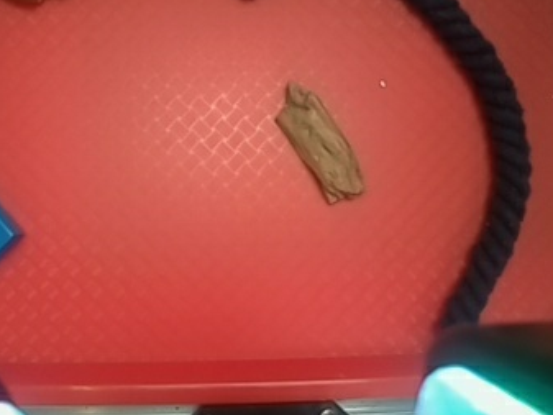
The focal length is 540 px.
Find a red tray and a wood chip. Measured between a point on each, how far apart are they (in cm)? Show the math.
Red tray: at (141, 356), depth: about 27.7 cm
Wood chip: at (322, 145), depth: about 26.8 cm
Offset in the image plane: about 14.0 cm
Depth offset = 27.7 - 26.8 = 0.9 cm
Total distance = sqrt(offset in the image plane^2 + depth offset^2) = sqrt(14.0^2 + 0.9^2) = 14.0 cm
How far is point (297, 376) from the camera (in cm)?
27.0
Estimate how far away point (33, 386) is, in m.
0.27
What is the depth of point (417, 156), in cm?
28.3
